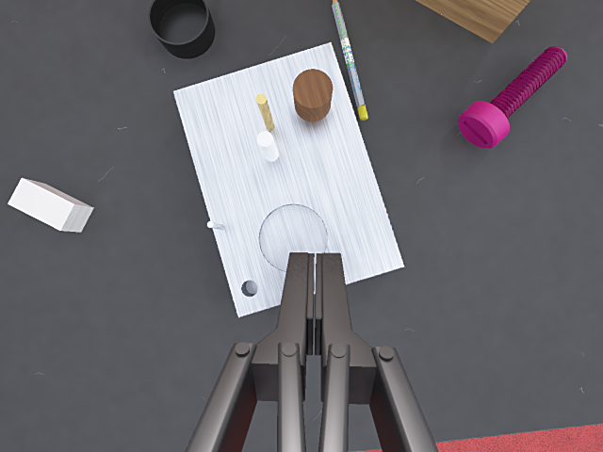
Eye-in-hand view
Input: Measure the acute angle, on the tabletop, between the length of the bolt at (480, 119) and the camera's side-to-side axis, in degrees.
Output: 43
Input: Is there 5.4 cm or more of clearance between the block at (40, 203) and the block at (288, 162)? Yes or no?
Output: yes
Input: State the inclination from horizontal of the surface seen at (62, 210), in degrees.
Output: 0
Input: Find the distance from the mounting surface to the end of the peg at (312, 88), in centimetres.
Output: 2.7
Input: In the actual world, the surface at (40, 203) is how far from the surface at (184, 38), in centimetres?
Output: 18.8
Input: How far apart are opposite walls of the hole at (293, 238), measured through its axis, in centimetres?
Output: 5.3
